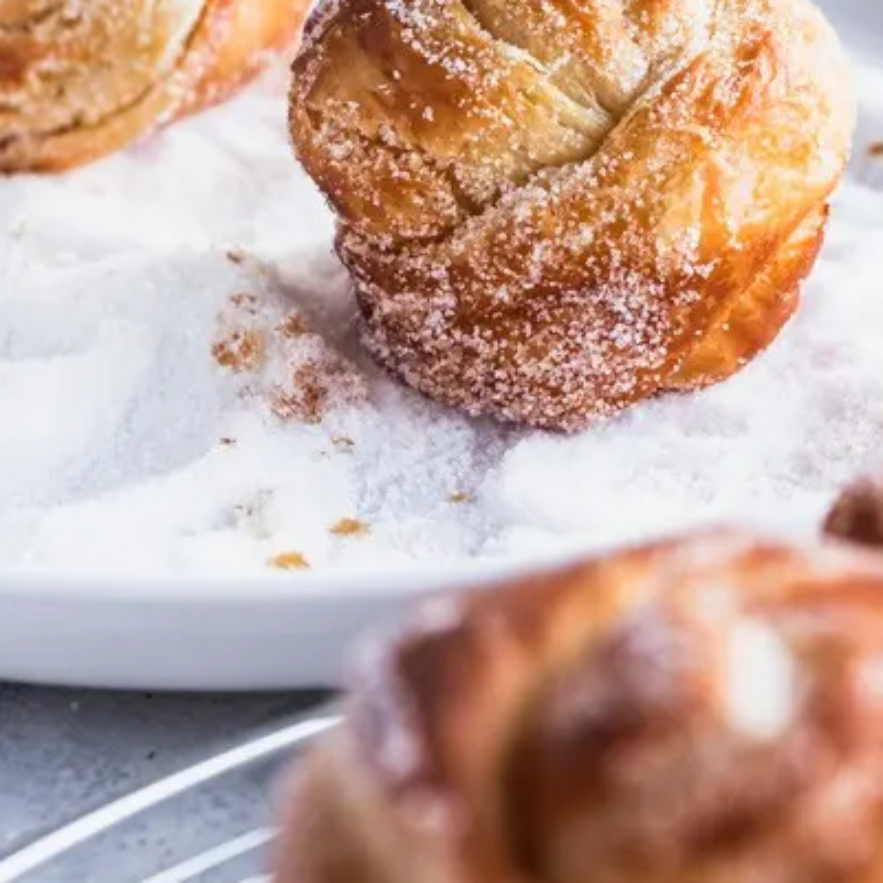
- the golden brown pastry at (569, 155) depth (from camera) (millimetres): 483
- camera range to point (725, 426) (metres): 0.49
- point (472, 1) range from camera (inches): 19
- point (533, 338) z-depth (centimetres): 48
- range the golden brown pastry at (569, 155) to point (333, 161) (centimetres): 3
